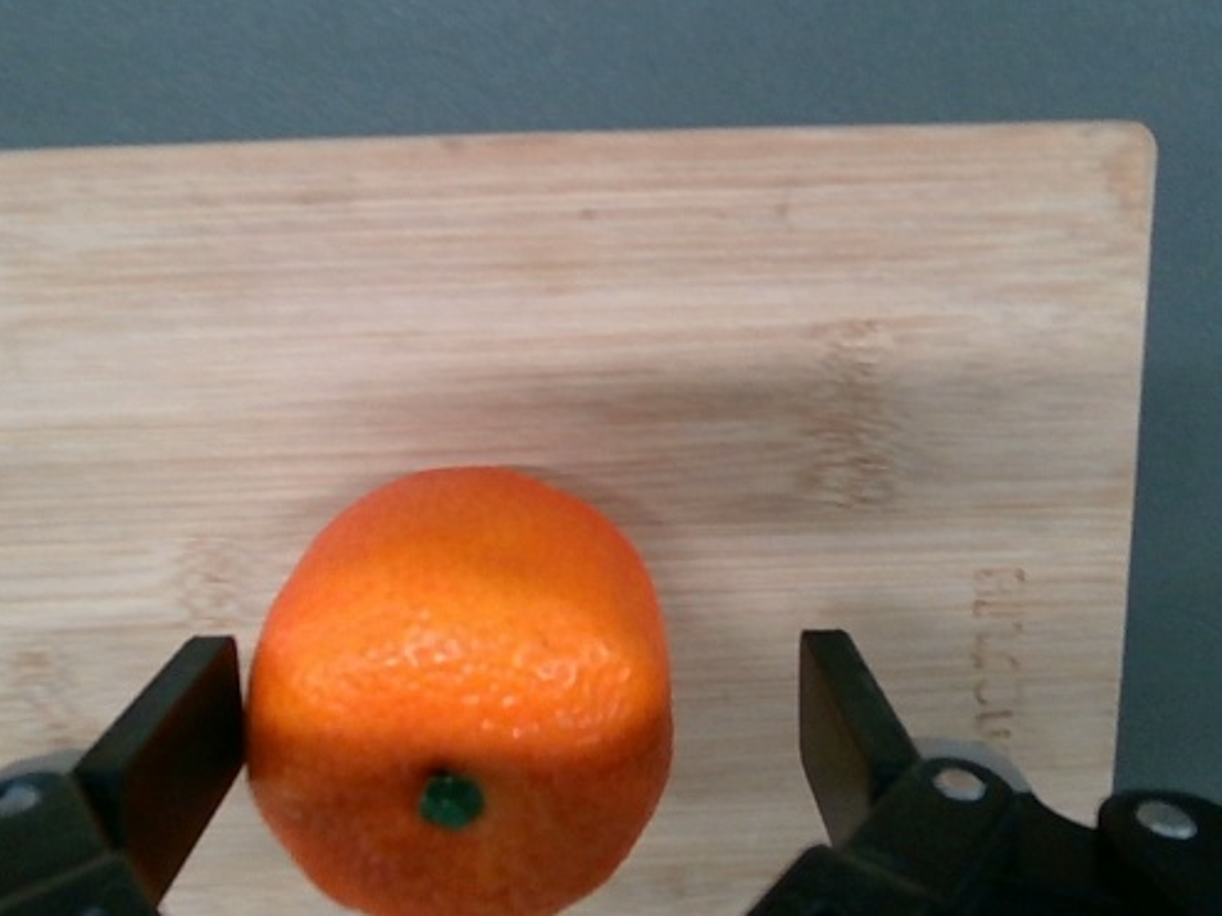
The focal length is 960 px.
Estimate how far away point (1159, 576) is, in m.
0.197
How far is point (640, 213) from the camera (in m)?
0.172
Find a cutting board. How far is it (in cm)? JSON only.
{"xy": [833, 361], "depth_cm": 17.6}
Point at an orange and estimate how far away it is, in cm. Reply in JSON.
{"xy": [460, 680], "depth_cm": 12.7}
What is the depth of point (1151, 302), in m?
0.189
